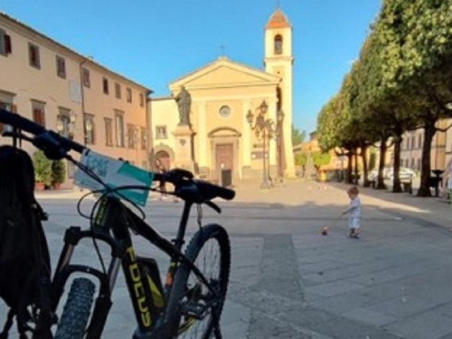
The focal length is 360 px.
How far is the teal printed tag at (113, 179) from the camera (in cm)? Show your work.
Edges: (75, 169), (148, 193)
Real span ~ 33.7 cm
Apparent span = sqrt((148 - 75)**2 + (193 - 169)**2) = 77 px
Depth = focal length * real span / apparent span = 360 * 33.7 / 77 = 157.6 cm
